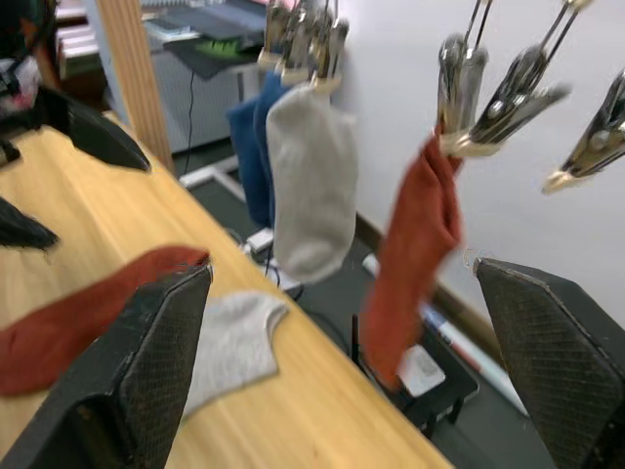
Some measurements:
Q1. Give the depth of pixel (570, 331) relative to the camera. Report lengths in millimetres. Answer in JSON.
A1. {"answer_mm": 67}

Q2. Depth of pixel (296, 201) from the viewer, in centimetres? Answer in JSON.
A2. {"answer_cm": 31.4}

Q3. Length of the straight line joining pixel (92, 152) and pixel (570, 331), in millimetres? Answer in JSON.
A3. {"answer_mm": 247}

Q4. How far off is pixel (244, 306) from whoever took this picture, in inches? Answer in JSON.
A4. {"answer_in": 12.5}

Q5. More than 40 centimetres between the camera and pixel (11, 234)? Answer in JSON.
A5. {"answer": false}

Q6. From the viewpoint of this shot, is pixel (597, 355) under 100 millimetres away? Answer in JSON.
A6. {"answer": true}

